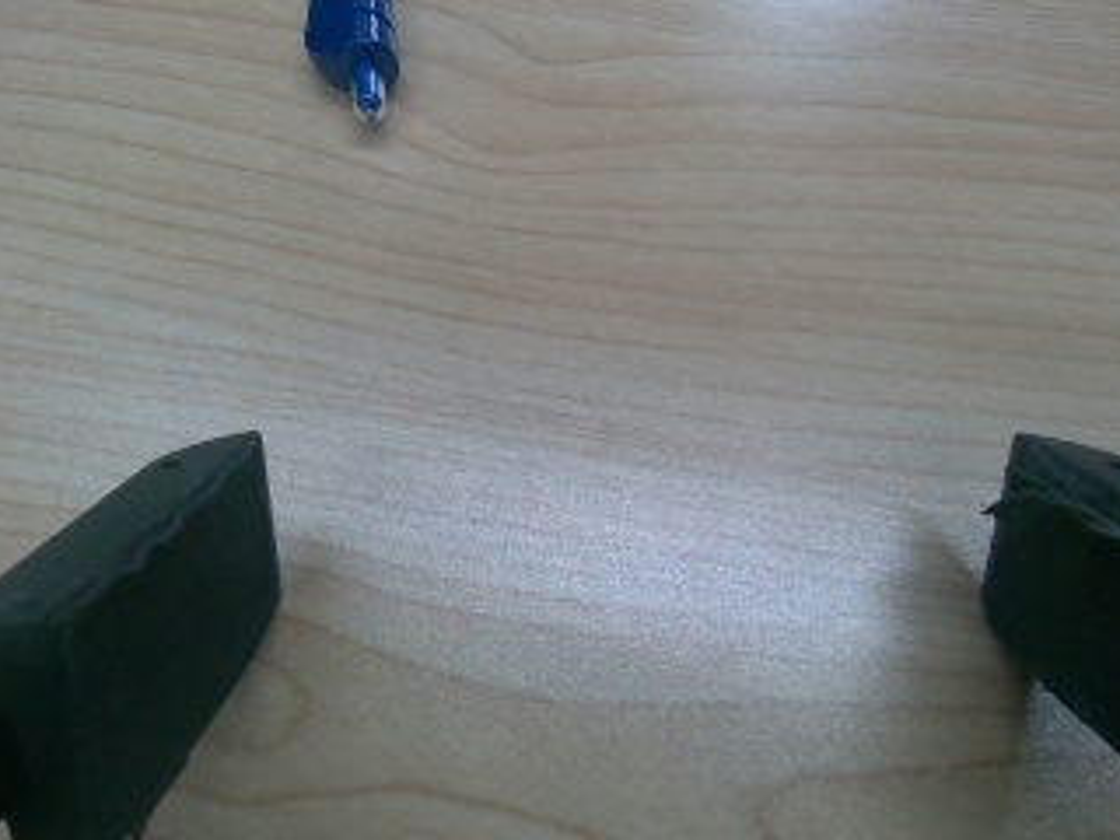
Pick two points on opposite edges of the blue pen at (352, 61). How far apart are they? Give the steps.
True span ≈ 1.5 cm
Opposite edges: (313, 61), (397, 61)
Span in the image = 397 - 313 = 84 px
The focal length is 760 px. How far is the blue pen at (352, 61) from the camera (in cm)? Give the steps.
Depth = focal length * true span / span in the image = 760 * 1.5 / 84 = 13.6 cm
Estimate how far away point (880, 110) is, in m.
0.138
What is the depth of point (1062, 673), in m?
0.077
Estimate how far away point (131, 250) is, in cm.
12.4
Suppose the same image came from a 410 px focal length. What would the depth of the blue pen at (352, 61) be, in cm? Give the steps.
Depth = focal length * true span / span in the image = 410 * 1.5 / 84 = 7.3 cm
